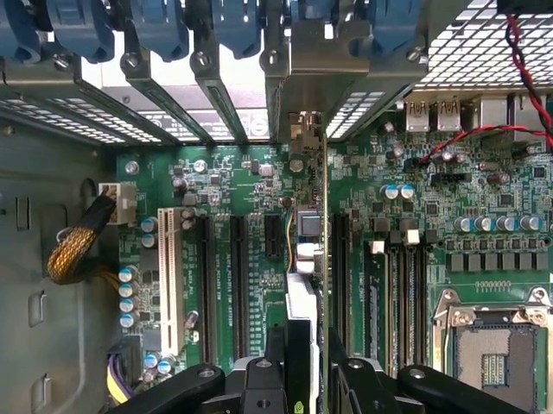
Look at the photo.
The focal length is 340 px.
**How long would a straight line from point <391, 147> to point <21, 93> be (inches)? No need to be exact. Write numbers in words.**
seven inches

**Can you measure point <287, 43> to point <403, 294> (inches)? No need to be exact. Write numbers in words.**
seven inches

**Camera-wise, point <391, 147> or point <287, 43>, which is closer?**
point <287, 43>

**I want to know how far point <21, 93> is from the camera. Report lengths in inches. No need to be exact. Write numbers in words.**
four inches

